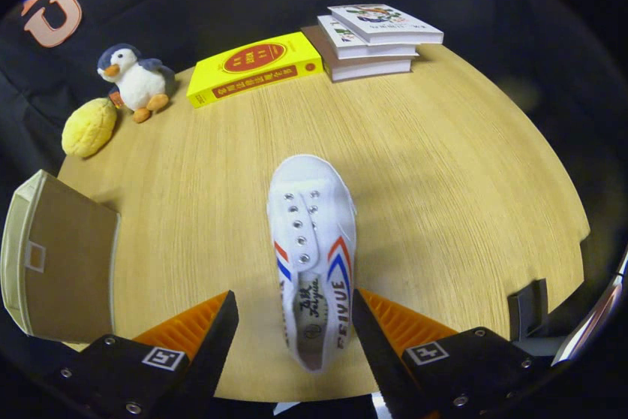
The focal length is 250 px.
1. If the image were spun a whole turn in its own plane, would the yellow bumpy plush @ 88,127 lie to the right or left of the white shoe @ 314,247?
left
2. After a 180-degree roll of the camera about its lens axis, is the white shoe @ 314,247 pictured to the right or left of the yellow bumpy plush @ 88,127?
left
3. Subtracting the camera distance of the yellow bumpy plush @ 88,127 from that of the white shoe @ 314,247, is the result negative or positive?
negative
